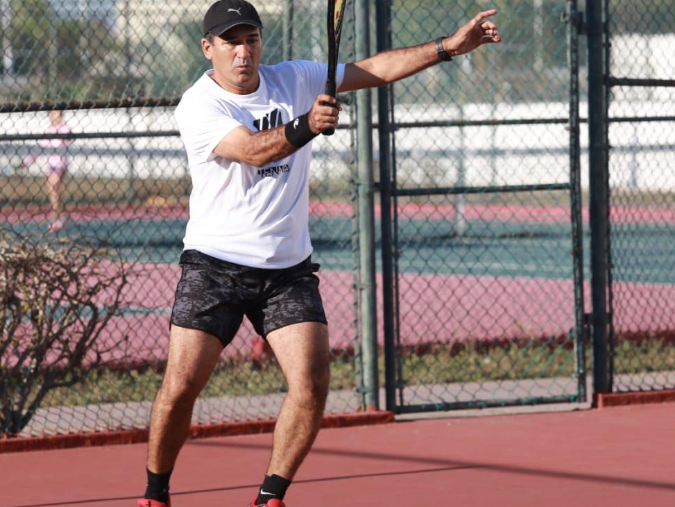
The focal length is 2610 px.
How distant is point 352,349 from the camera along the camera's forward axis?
18090 millimetres

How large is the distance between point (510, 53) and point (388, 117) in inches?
1253

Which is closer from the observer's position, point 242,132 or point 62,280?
point 242,132

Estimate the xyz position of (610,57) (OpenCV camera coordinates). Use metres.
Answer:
(1.58, -1.14, 15.13)

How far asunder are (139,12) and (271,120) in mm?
12877

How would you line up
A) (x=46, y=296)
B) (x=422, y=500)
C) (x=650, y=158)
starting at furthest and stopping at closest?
(x=650, y=158)
(x=46, y=296)
(x=422, y=500)

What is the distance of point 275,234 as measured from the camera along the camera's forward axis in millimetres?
9682

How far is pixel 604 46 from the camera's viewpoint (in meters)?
14.8

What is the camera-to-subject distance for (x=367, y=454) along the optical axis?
42.9ft

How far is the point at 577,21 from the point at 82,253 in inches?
122

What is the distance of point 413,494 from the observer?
37.9 ft

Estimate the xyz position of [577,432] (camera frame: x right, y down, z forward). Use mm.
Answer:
(1272, 947, 13844)

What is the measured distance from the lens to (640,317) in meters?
21.3

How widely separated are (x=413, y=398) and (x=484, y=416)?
0.70 meters

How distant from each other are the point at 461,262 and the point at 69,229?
529 cm

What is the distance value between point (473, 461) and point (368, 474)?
68 centimetres

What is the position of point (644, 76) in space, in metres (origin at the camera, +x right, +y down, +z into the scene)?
(5.48, -3.16, 46.52)

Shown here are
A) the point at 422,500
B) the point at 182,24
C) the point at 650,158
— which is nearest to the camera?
the point at 422,500

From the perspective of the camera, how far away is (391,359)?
14.4 m

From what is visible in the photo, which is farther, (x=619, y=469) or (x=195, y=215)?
(x=619, y=469)

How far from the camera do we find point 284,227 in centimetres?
971

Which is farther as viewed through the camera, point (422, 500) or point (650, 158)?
point (650, 158)

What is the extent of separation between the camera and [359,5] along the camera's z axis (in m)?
14.1
